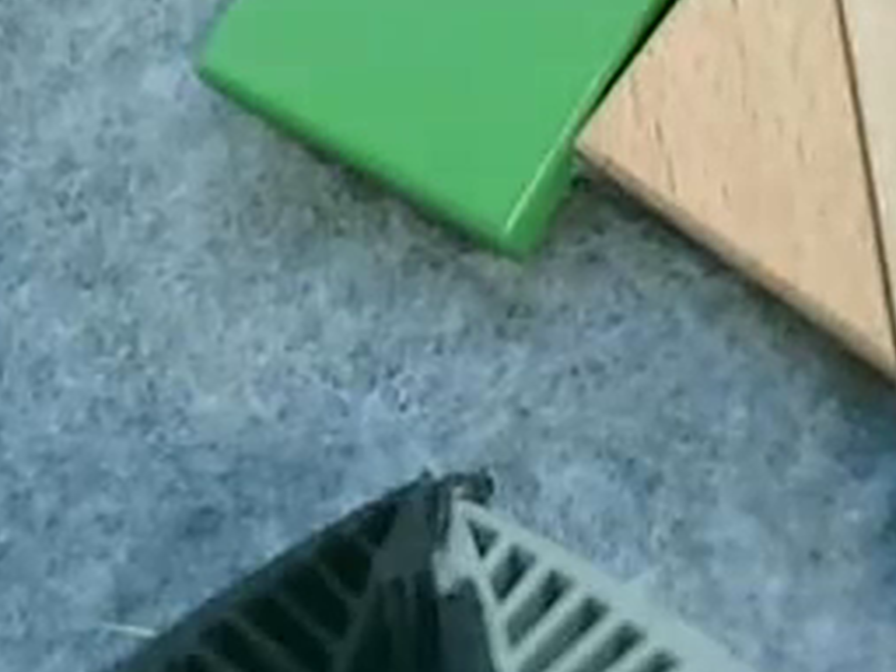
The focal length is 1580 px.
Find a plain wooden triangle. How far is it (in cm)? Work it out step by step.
Position in the image: (757, 117)
Edges: (579, 150), (851, 104)
Span in pixels = √((851 − 579)² + (150 − 104)²) = 276 px
Actual span ≈ 2.4 cm
Distance = focal length × actual span / span in pixels = 1580 × 2.4 / 276 = 13.7 cm
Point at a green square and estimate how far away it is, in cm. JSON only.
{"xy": [453, 5], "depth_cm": 14.5}
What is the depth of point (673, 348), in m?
0.15
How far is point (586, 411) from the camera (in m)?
0.15
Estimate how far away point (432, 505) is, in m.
0.13
